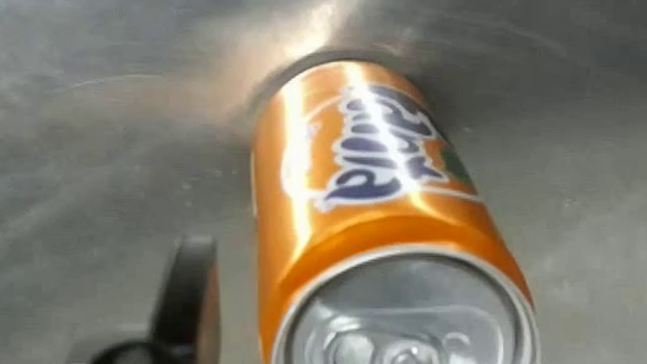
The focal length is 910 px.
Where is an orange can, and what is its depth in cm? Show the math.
Pixel: (400, 349)
Edge pixels: (258, 330), (485, 208)
Size in the image = √((485 − 258)² + (330 − 208)²) = 258 px
Physical size ≈ 5.4 cm
Depth = focal length × physical size ÷ size in the image = 910 × 5.4 ÷ 258 = 19.0 cm
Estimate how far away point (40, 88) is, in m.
0.261
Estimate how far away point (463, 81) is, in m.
0.267
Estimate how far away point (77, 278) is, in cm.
29.0
